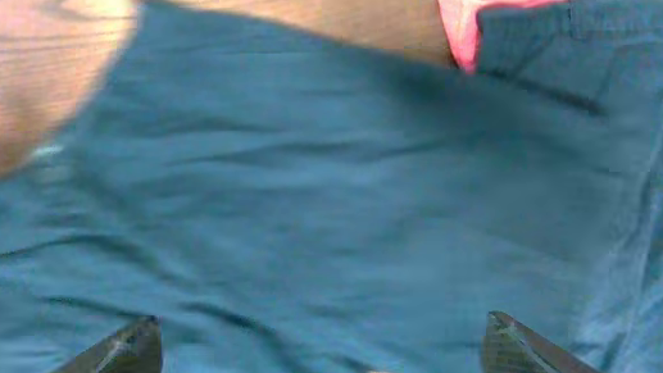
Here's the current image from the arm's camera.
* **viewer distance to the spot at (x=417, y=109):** 16in
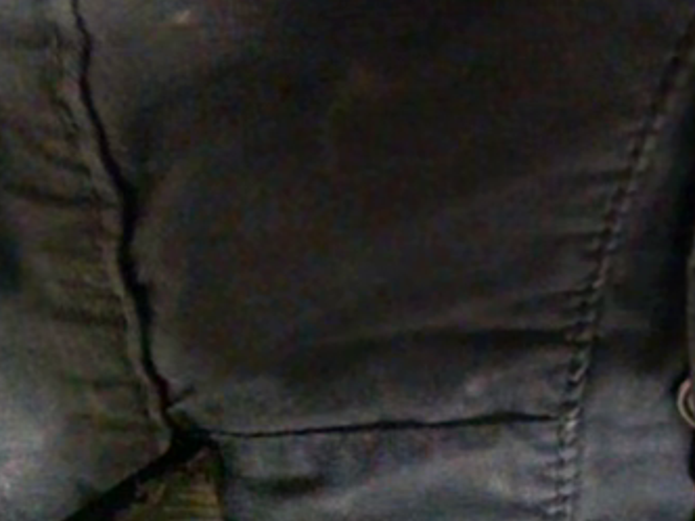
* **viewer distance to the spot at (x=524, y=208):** 4in
